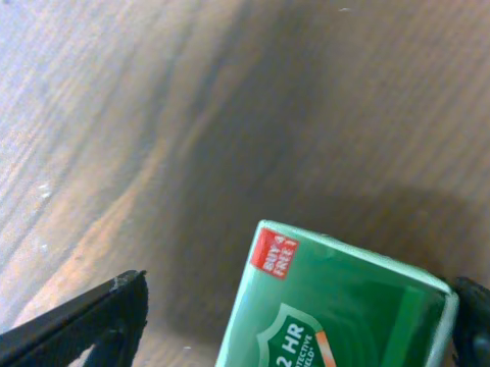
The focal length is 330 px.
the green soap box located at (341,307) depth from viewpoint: 7.9 centimeters
